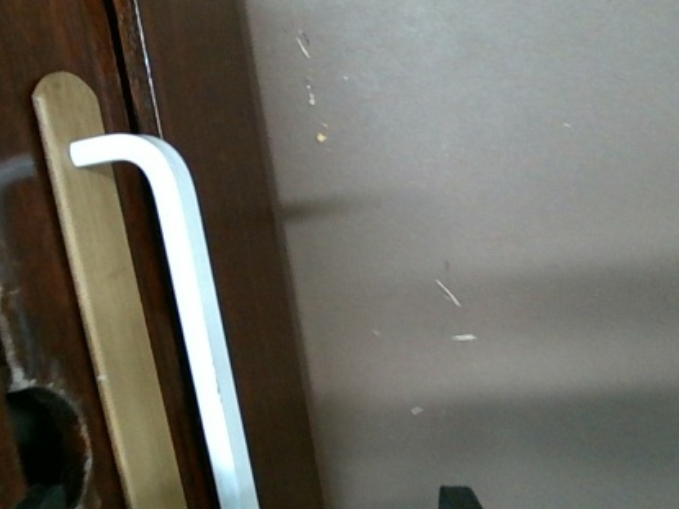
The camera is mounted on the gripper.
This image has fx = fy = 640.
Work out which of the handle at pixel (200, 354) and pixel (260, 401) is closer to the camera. handle at pixel (200, 354)
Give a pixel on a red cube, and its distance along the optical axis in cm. not found
